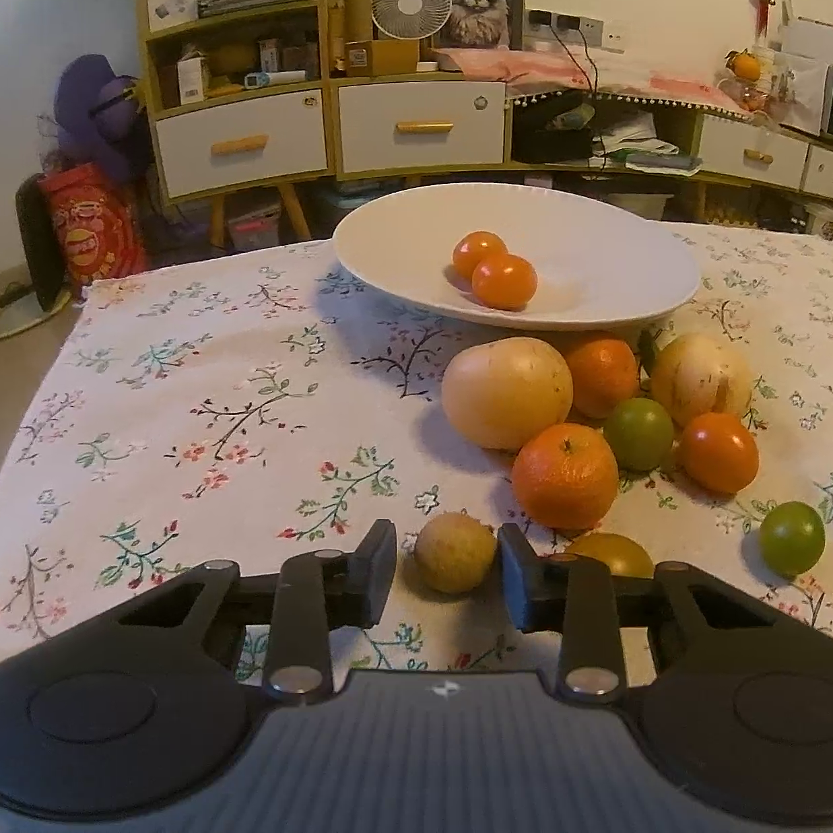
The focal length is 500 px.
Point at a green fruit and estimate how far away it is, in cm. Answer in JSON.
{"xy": [638, 429], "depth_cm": 18.3}
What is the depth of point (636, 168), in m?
1.04
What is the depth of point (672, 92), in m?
0.96
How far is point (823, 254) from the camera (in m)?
0.41
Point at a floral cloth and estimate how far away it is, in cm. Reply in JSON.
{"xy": [245, 409], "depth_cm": 21.3}
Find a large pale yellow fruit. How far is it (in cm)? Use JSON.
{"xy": [507, 390], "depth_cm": 17.5}
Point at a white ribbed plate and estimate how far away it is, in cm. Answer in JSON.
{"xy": [608, 266], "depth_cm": 29.8}
